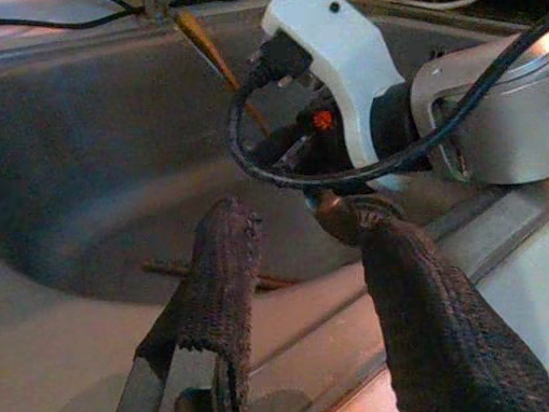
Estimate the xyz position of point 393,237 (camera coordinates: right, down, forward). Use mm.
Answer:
(24, 7, 89)

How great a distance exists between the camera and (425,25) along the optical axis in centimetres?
48.4

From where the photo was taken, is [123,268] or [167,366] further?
[123,268]

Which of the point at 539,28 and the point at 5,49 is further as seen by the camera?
the point at 5,49

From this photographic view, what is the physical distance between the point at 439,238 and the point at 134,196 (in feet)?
1.133

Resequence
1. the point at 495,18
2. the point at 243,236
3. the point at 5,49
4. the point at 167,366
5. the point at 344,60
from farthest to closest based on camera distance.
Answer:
the point at 495,18, the point at 5,49, the point at 344,60, the point at 243,236, the point at 167,366

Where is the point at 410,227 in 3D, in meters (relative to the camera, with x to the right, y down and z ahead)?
(0.028, 0.005, 0.092)

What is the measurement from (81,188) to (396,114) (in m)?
0.315

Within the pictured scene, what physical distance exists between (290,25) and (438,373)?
18.0 centimetres

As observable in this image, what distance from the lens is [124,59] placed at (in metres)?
0.401

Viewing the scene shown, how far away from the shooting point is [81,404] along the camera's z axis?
11.1cm

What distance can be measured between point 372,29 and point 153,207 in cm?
31.3

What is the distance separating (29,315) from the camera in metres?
0.137

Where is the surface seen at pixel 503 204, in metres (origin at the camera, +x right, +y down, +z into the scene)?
(0.109, -0.001, 0.209)

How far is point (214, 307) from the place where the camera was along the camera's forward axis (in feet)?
0.223

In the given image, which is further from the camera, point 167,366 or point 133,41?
point 133,41

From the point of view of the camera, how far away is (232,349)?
0.065 meters

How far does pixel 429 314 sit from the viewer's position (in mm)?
69

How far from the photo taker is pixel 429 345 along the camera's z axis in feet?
0.222

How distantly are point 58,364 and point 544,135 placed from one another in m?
0.206

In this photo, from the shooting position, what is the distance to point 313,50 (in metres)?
0.209

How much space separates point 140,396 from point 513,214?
0.194 meters

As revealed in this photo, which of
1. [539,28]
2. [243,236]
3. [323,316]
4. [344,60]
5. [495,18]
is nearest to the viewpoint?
[243,236]
